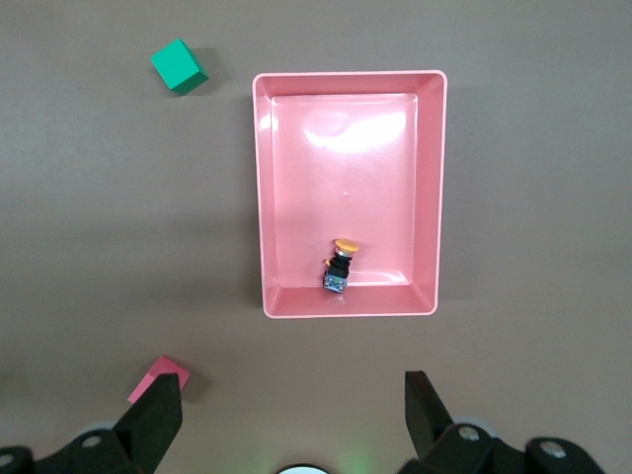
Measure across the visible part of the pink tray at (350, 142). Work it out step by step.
Real size ≈ 32.6 cm
Edge pixels: (349, 73), (353, 315)
Size in pixels = √((353 - 349)² + (315 - 73)²) = 242 px
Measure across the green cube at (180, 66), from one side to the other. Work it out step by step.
Real size ≈ 5.2 cm
Edge pixels: (163, 78), (195, 57)
Size in pixels = √((195 - 163)² + (78 - 57)²) = 38 px
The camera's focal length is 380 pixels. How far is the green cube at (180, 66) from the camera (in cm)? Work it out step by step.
Distance = focal length · real size / size in pixels = 380 · 5.2 / 38 = 52.0 cm
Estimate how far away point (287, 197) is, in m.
0.60
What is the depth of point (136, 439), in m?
0.12
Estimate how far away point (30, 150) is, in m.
0.58
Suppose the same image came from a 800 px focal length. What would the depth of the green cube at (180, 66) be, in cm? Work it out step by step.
Distance = focal length · real size / size in pixels = 800 · 5.2 / 38 = 109.5 cm
